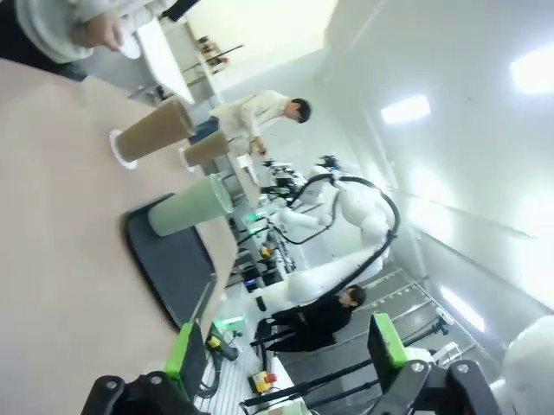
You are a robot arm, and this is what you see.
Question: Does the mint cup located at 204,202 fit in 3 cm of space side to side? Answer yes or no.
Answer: no

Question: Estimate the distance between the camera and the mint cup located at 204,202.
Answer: 59.0 cm

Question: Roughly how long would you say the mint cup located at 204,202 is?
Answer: 17.5 cm

